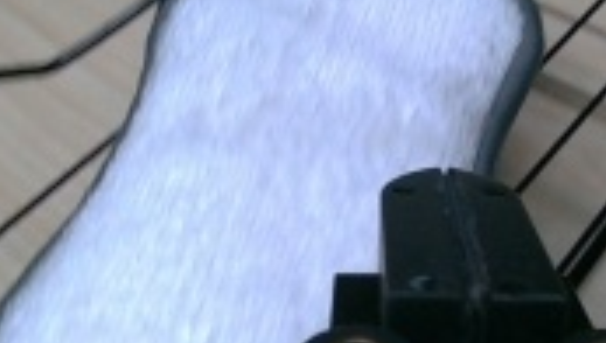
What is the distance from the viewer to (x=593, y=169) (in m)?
0.204

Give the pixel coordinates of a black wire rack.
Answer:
(29, 71)

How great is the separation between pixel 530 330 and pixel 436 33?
0.327ft

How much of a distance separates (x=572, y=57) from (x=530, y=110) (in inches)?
1.01

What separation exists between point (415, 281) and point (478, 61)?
0.092 metres

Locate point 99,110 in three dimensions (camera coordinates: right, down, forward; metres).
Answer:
(-0.063, -0.019, 0.246)

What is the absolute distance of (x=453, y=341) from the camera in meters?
0.076

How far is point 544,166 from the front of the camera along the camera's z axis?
0.207m

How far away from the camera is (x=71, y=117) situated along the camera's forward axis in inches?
9.66

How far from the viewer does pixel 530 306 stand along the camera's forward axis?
2.92 inches

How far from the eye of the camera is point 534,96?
223 millimetres

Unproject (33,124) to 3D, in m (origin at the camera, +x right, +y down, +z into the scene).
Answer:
(-0.084, -0.015, 0.246)

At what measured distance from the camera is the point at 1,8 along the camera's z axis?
284 mm

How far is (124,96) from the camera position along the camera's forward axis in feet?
0.813

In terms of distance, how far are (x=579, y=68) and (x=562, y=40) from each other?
1.2cm
